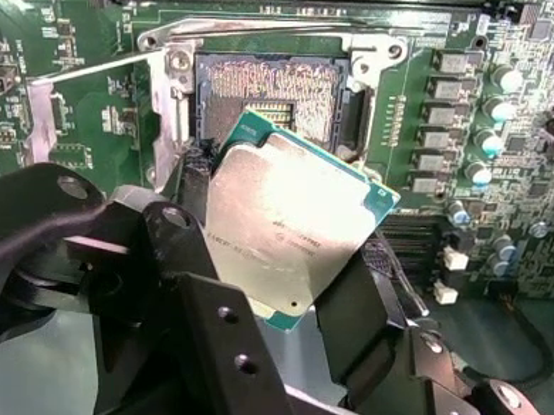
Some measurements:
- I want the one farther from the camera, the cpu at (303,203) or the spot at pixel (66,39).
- the spot at pixel (66,39)
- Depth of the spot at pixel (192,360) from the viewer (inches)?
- 3.1 in.
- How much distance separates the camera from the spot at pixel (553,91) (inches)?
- Approximately 9.4 in.
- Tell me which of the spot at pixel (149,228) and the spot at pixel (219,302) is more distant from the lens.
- The spot at pixel (149,228) is deeper.
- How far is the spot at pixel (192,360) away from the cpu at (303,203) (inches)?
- Somewhere around 2.7 in.
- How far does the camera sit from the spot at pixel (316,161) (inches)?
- Roughly 5.4 in from the viewpoint.
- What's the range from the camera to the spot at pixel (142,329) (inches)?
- 3.9 in.
